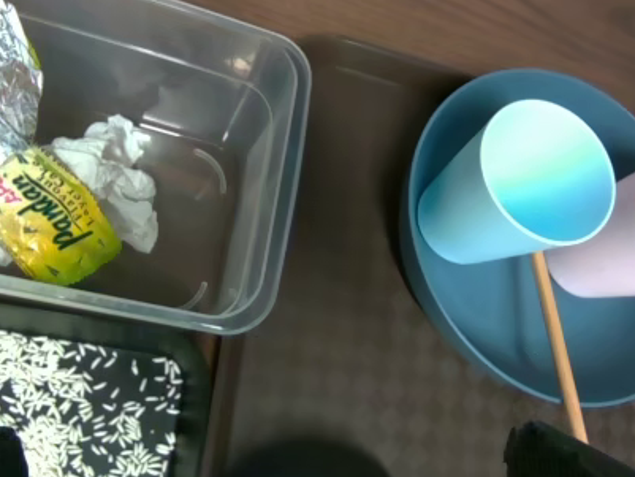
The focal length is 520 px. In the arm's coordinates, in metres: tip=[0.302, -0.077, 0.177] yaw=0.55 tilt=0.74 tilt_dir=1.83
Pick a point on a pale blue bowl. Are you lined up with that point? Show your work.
Pale blue bowl: at (631, 333)
Spot straight below the gripper: (171, 418)
Gap right in the image ≈ 0.278 m
Gap up in the image ≈ 0.051 m
Image right, in the arm's axes = (cos(yaw), sin(yaw)) = (cos(0.55), sin(0.55)) = (0.853, 0.523)
Image up, in the arm's axes = (-sin(yaw), cos(yaw)) = (-0.523, 0.853)
Move = gap right × image right + gap up × image up = 0.278 × (0.853, 0.523) + 0.051 × (-0.523, 0.853) = (0.210, 0.189) m
Goal = tip + move = (0.302, -0.077) + (0.210, 0.189) = (0.512, 0.112) m
Distance to move = √(0.210² + 0.189²) = 0.283 m
Lined up (within 0.02 m)? 0.283 ≥ 0.02, so no
